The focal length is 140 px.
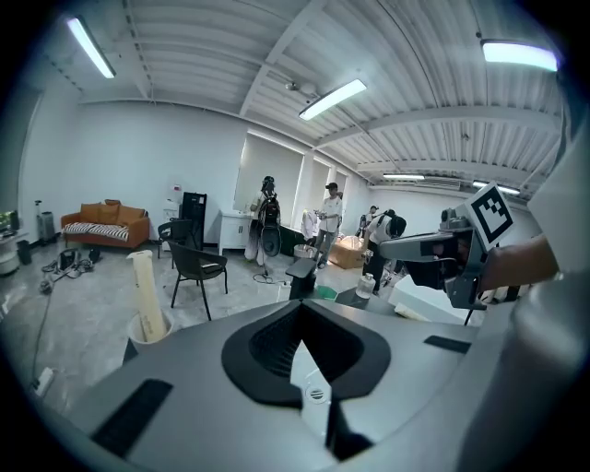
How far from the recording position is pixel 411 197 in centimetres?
382.8

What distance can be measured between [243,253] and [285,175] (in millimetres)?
2067

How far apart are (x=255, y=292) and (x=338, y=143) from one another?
11.937ft

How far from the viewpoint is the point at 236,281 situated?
169.3 centimetres

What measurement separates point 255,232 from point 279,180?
1.650m

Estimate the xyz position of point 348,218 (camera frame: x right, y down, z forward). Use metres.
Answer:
(1.845, -0.525, 4.750)

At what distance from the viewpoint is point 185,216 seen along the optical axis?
191.2 centimetres

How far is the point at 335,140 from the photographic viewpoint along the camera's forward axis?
2.644 meters

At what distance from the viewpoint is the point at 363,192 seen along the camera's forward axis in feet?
16.074

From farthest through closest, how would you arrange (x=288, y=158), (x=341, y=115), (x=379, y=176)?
(x=379, y=176)
(x=288, y=158)
(x=341, y=115)

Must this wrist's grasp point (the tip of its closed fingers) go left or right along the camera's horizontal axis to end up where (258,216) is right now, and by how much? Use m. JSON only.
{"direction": "left", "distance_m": 0.605}

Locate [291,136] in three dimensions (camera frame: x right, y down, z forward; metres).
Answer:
(-0.116, -2.204, 2.792)

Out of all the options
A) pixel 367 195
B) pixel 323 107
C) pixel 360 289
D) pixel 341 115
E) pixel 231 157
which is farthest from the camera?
pixel 367 195

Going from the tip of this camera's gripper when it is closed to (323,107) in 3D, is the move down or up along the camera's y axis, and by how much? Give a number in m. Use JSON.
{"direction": "up", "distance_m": 1.820}

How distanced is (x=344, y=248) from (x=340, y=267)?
0.435 meters

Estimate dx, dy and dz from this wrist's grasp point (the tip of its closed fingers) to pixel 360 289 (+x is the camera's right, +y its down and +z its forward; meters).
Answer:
(0.257, 0.176, 0.415)

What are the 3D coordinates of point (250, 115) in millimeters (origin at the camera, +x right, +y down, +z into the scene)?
(-913, -2320, 2171)

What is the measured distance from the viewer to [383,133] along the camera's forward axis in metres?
2.136

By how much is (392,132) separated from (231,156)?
317.8 centimetres

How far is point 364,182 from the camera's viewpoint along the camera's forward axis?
4.811m

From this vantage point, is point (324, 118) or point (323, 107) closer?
point (323, 107)

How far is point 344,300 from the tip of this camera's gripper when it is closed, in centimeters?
45.9

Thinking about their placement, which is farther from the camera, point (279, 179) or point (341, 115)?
point (279, 179)

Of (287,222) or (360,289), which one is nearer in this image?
(360,289)

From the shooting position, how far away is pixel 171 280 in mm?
1293

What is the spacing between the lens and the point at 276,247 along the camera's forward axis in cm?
217.7

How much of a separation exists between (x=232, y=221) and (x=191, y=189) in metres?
1.040
